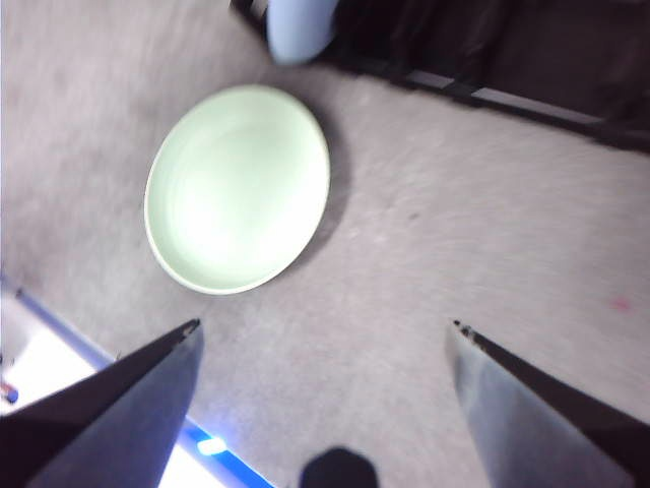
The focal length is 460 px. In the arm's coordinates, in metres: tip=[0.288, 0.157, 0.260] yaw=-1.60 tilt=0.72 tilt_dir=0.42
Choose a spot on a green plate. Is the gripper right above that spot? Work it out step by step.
Green plate: pixel (239, 188)
Going straight down, the gripper lands at: (441, 356)
Offset right in the image ≈ -0.188 m
Offset up in the image ≈ 0.159 m
Image right, in the arm's axes = (cos(yaw), sin(yaw)) = (cos(-1.60), sin(-1.60)) = (-0.029, -1.000)
Image up, in the arm's axes = (-sin(yaw), cos(yaw)) = (1.000, -0.029)
Move = offset right × image right + offset up × image up = -0.188 × (-0.029, -1.000) + 0.159 × (1.000, -0.029) = (0.164, 0.183) m
New position = tip + move = (0.288, 0.157) + (0.164, 0.183) = (0.452, 0.340) m
Distance to move = √(0.164² + 0.183²) = 0.246 m
Lined up (within 0.02 m)? 0.246 ≥ 0.02, so no
